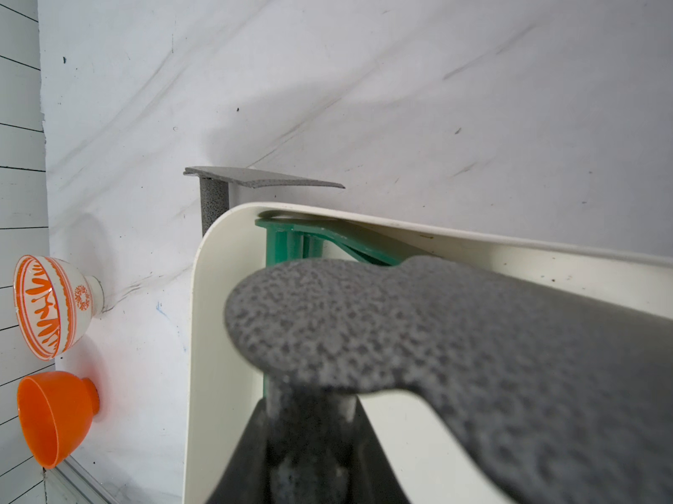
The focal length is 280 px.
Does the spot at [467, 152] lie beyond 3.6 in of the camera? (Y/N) Y.
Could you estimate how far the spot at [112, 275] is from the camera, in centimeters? I'd say 32.4 cm.
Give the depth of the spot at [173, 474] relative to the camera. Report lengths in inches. Its depth is about 12.3 in.
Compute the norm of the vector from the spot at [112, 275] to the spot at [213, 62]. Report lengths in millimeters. About 264 mm apart.
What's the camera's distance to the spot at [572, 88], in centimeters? Roughly 15.7 cm.
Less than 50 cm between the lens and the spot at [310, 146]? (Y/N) Y.
